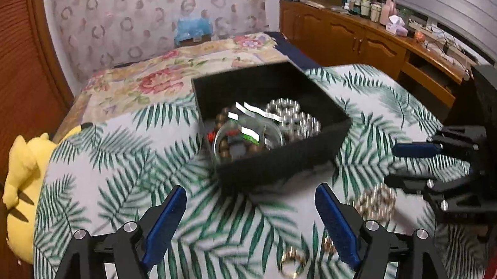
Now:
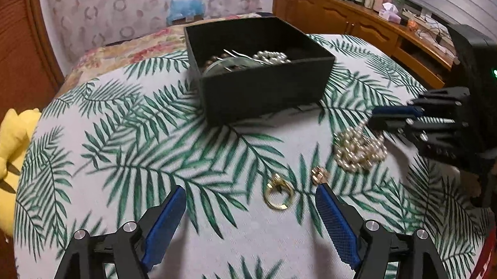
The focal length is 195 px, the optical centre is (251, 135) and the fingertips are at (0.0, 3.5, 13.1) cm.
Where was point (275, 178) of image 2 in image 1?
[289, 252]
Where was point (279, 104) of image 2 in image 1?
[293, 166]
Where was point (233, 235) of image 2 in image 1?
out of view
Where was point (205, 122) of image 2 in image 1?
[220, 190]
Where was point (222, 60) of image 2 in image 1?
[233, 118]
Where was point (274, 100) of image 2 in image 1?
[288, 164]
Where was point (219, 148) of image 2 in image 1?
[235, 219]
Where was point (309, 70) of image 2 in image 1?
[324, 137]
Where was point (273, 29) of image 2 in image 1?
[285, 77]
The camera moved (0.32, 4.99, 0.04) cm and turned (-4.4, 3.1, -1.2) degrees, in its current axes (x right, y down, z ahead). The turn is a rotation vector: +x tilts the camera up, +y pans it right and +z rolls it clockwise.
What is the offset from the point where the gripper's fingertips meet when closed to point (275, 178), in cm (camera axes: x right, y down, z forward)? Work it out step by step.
In image 1: (289, 252)
Lens distortion: too large to triangulate
Depth ≈ 14.5 cm
Right of the camera = (x − centre x) × depth ÷ focal length = (275 − 251) × 14.5 ÷ 195 = 1.8 cm
Down from the camera = (y − centre y) × depth ÷ focal length = (178 − 135) × 14.5 ÷ 195 = 3.2 cm
From the fingertips = (right, down, depth) − fingertips = (1.8, 3.2, 14.5) − (0.0, 3.5, 13.1) = (1.8, -0.3, 1.4) cm
Is that point where the fingertips would close? maybe
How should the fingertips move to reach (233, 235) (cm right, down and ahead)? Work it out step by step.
In image 1: out of view, so can't triangulate
Depth ≈ 11.7 cm
Right of the camera ≈ -1.2 cm
Down from the camera ≈ 6.6 cm
From the fingertips = (right, down, depth) − fingertips = (-1.2, 6.6, 11.7) − (0.0, 3.5, 13.1) = (-1.2, 3.1, -1.4) cm
Is that point where the fingertips would close? no
